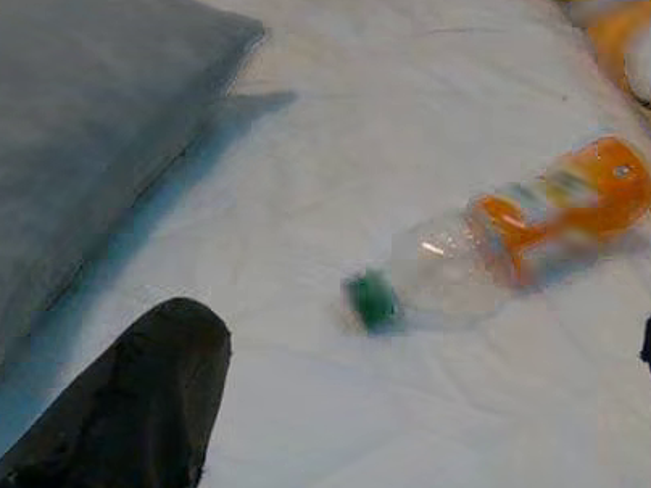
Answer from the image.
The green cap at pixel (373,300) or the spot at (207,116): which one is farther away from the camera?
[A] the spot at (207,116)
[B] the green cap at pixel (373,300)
[A]

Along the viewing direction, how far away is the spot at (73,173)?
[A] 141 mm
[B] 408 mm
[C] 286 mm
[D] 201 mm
[B]

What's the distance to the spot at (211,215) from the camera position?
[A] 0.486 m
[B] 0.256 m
[A]

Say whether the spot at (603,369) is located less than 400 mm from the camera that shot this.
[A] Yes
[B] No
[A]

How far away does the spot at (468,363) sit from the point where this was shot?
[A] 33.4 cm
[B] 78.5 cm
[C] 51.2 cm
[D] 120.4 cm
[A]

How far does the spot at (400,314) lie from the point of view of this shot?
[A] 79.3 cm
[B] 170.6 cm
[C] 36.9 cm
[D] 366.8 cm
[C]

